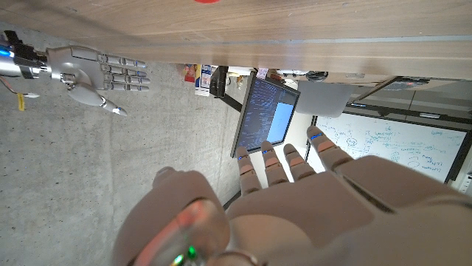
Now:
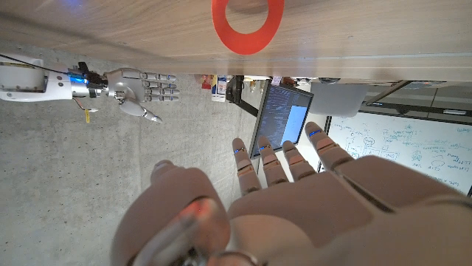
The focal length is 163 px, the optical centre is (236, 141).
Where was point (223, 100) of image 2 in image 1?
[207, 94]
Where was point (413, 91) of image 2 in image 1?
[393, 93]
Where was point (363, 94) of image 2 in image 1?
[348, 95]
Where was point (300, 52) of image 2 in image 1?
[286, 31]
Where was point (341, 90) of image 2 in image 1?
[327, 89]
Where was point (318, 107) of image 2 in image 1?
[305, 106]
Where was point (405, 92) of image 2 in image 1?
[386, 95]
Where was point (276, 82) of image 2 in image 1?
[262, 75]
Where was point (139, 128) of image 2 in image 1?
[110, 120]
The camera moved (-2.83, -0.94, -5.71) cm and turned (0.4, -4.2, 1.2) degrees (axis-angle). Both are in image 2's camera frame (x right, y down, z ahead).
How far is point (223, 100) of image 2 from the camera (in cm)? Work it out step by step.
Match in image 1: (207, 94)
Lens distortion: small
Without the rotation = (207, 94) rotated by (-0.4, 4.2, -1.2) degrees = (218, 96)
Shift in x = 218 − 223 = -5 px, too small to triangulate
Depth ≈ 121.2 cm
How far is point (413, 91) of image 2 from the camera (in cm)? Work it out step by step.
Match in image 1: (393, 93)
Lens distortion: small
Without the rotation = (393, 93) rotated by (-0.4, 4.2, -1.2) degrees = (416, 87)
Shift in y = 87 − 91 = -4 px, too small to triangulate
Depth ≈ 154.5 cm
